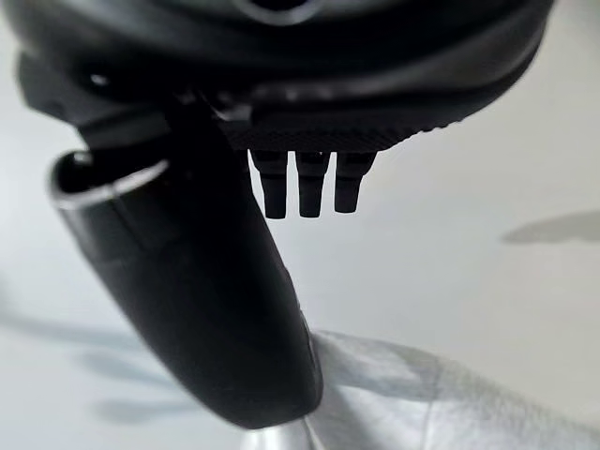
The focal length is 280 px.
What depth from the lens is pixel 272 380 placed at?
0.07 m

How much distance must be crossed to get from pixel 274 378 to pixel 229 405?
0.01 m

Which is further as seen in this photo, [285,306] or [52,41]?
[285,306]

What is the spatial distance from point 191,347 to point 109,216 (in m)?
0.03

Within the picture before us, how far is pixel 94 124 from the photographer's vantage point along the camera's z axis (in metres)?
0.06

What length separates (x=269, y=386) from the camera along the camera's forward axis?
75 mm

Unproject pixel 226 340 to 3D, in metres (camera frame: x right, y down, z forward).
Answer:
(-0.016, 0.024, 0.063)

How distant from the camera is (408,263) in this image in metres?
0.43

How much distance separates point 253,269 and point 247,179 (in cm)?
2.1

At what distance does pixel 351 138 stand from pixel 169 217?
0.05 metres

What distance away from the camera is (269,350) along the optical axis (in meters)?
0.07

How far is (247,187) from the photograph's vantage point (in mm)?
62

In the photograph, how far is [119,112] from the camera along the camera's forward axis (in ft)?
0.17

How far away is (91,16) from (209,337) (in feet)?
0.20

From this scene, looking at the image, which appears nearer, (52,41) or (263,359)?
(52,41)

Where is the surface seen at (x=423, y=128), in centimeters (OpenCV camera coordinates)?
(3.3, -2.8, 7.5)

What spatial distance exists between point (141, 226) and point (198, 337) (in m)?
0.03

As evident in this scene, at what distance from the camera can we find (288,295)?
75 mm

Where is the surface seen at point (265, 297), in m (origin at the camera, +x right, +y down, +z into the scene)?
(-0.008, 0.015, 0.065)

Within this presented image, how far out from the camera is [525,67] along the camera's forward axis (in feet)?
0.28
